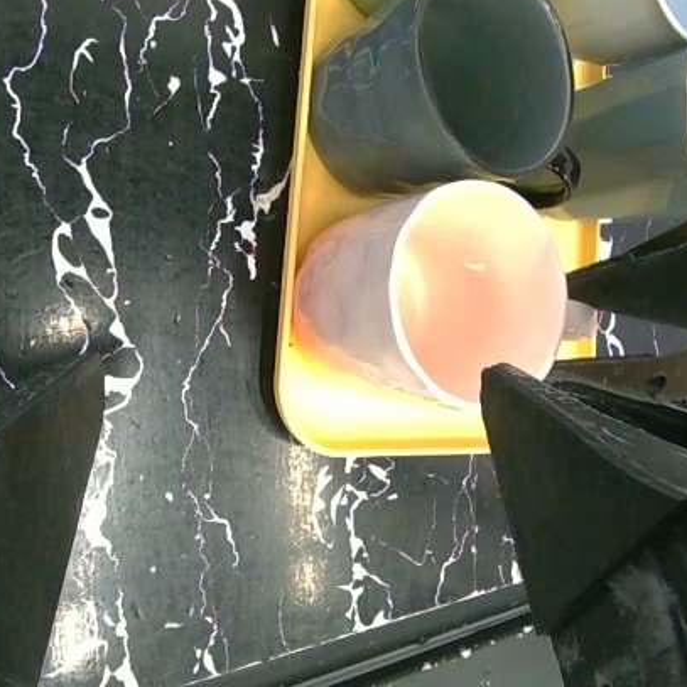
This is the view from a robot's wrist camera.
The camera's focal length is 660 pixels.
**Which side edge of the frame is the dark mug farthest from: left or right?**
left

**A puck slides from the dark mug horizontally toward the left border of the image. Will it go over the image's central vertical line?**
yes

